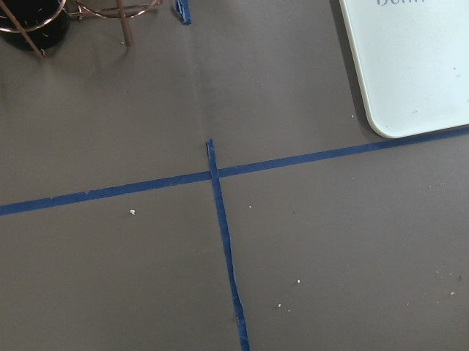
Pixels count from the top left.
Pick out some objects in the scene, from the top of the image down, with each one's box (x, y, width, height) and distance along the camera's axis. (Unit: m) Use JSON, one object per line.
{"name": "white plastic tray", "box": [341, 0, 128, 138], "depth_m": 0.458}
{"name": "black cup", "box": [0, 0, 70, 50], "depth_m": 0.293}
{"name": "blue tape", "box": [219, 128, 250, 50], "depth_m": 0.405}
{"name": "blue tape", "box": [0, 171, 211, 45], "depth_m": 0.334}

